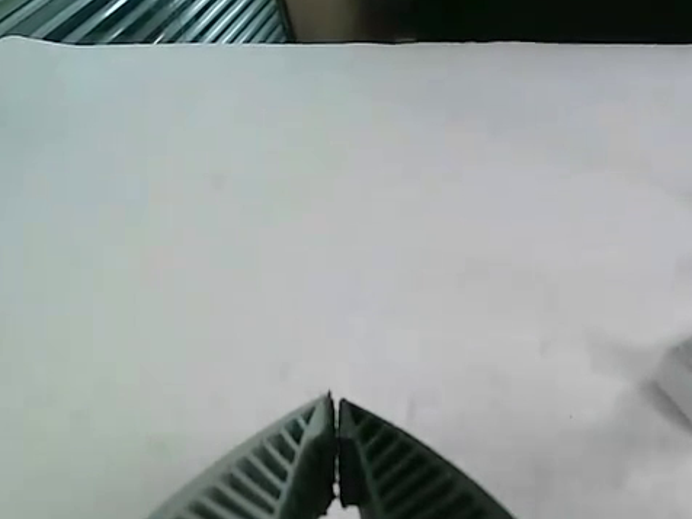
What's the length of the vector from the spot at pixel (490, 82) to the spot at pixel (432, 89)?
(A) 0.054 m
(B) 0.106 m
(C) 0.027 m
C
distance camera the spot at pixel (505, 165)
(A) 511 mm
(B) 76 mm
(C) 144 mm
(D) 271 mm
D
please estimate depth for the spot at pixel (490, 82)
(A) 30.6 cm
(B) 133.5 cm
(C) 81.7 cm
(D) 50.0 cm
A
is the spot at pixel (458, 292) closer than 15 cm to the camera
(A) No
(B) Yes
A
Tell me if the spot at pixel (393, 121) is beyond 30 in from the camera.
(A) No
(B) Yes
A
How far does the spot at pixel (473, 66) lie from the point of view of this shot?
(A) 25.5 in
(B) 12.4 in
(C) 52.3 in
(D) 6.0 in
B
